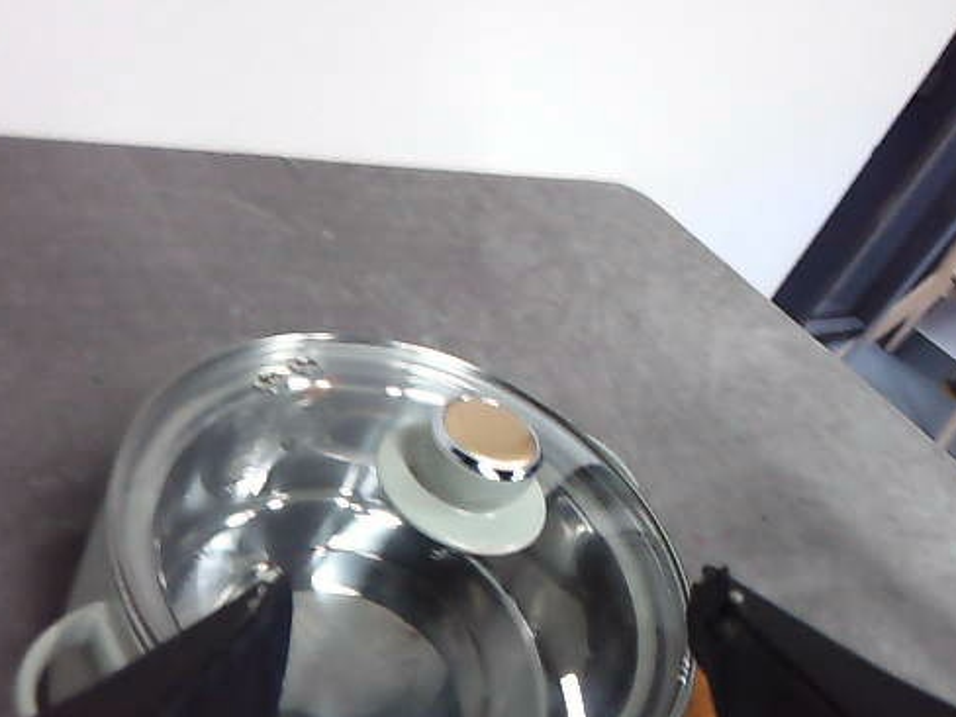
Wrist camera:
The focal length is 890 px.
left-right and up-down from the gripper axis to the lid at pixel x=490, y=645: 0.1 inches left and 7.7 inches down.
